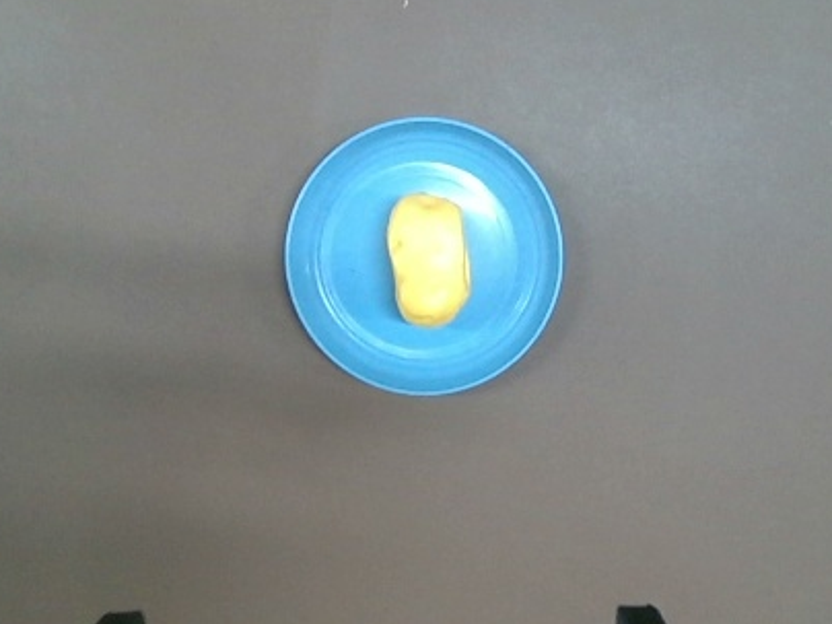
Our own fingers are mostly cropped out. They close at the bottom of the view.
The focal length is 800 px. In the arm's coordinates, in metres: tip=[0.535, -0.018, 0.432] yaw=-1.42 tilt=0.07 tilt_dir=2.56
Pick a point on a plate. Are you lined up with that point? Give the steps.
Plate: at (336, 258)
Spot straight below the gripper: (439, 326)
Error right in the image ≈ -0.074 m
Error up in the image ≈ 0.045 m
Image right, in the arm's axes = (cos(yaw), sin(yaw)) = (cos(-1.42), sin(-1.42)) = (0.150, -0.989)
Image up, in the arm's axes = (-sin(yaw), cos(yaw)) = (0.989, 0.150)
Move = error right × image right + error up × image up = -0.074 × (0.150, -0.989) + 0.045 × (0.989, 0.150) = (0.033, 0.080) m
Target = tip + move = (0.535, -0.018) + (0.033, 0.080) = (0.568, 0.062) m
Distance to move = √(0.033² + 0.080²) = 0.087 m
Lined up (within 0.02 m)? 0.087 ≥ 0.02, so no
